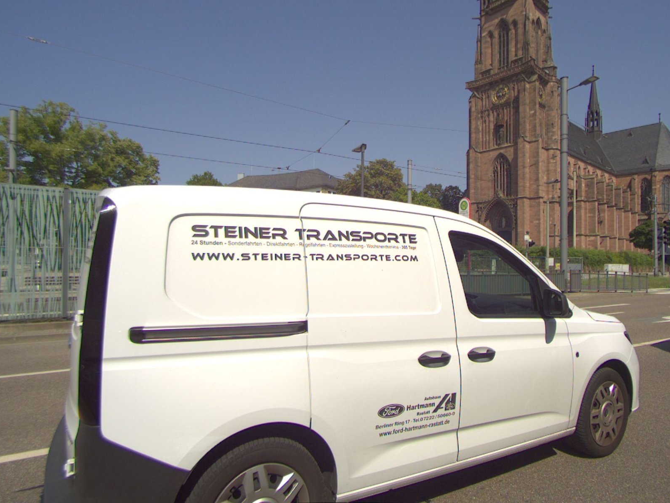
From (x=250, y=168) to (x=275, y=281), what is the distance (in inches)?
20.6

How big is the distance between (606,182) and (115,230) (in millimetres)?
91850

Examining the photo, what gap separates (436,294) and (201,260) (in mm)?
1302

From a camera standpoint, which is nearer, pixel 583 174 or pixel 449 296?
pixel 449 296

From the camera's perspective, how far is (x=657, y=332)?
320 inches

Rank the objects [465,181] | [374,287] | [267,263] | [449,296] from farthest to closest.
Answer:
[465,181]
[449,296]
[374,287]
[267,263]

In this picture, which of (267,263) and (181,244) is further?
(267,263)

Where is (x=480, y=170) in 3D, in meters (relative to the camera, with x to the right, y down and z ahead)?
(26.20, -14.00, 73.79)

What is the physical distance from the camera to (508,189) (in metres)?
69.7

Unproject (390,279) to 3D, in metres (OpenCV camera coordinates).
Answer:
(0.31, 0.15, 2.25)

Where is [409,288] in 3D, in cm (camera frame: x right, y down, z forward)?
(42, 20, 229)

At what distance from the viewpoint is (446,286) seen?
94.8 inches

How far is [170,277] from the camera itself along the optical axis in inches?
69.2

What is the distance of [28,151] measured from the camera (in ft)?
182

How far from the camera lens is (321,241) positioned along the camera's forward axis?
212 centimetres

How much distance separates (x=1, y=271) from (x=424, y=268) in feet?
30.0

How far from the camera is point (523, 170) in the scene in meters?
67.0

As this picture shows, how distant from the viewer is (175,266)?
1737 millimetres

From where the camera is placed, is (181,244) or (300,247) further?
(300,247)

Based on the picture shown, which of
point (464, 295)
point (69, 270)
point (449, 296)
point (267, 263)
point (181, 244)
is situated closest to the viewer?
point (69, 270)

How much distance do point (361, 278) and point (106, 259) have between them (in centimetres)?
116

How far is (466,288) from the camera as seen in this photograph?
2.39 metres

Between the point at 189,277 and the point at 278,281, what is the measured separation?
1.27ft
